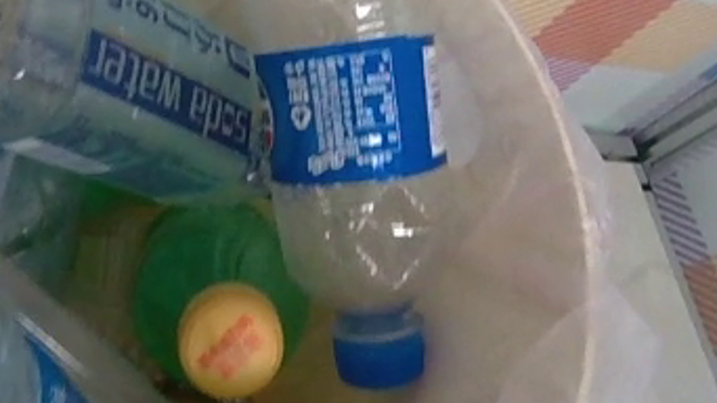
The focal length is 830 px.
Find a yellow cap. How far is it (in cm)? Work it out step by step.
Pixel: (223, 320)
Opposite edges: (230, 284), (230, 397)
Apparent size = 397 - 284 = 113 px
Actual size ≈ 3.2 cm
Depth = focal length * actual size / apparent size = 830 * 3.2 / 113 = 23.5 cm
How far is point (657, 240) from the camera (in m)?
0.728
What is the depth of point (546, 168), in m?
0.253
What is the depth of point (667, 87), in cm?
74.1
